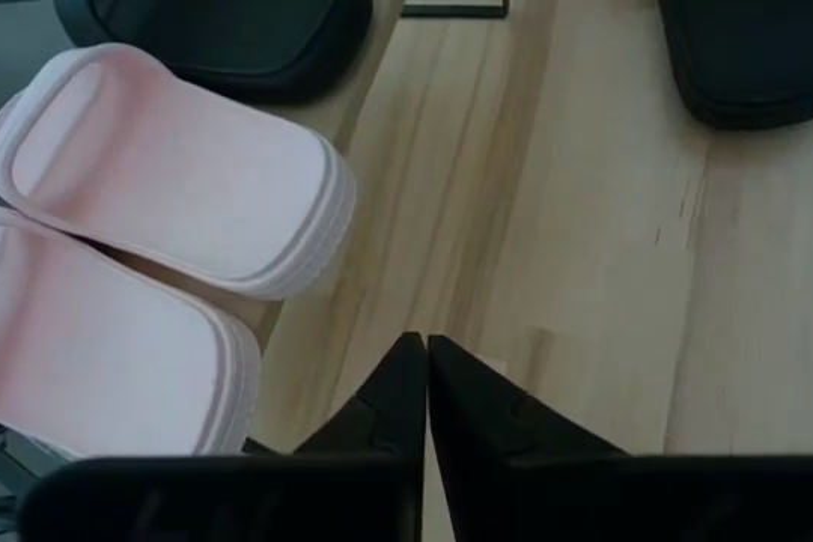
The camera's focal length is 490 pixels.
TCP to the black slide @ 764,53, side/vertical/depth components? Give it in inches.

8.4 inches to the right / 3.2 inches up / 8.5 inches forward

Ignoring left-right and up-down, how far ahead of the fingers along the gripper's pointing direction is the pink slide @ 139,163? Give it in inches.

approx. 5.8 inches

In the camera on the hand, the pink slide @ 139,163 is how much up or down from the gripper center line? Give it in inches.

1.0 inches up

Identify whether the pink slide @ 139,163 is left or right of the gripper in the image.

left

